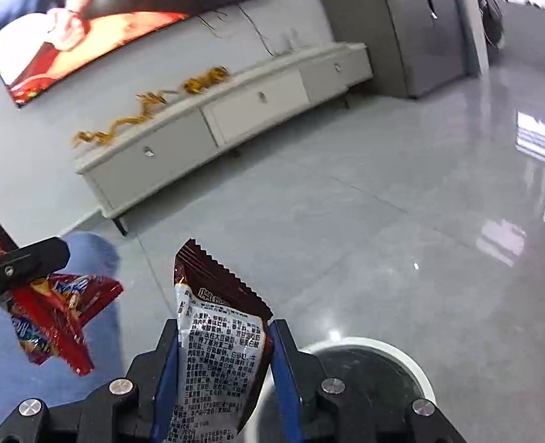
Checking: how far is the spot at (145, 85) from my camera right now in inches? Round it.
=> 54
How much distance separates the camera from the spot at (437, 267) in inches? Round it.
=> 30
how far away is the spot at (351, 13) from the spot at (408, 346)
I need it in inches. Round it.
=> 75
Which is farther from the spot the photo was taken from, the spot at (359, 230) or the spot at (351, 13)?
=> spot at (351, 13)
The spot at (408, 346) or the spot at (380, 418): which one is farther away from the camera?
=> spot at (408, 346)
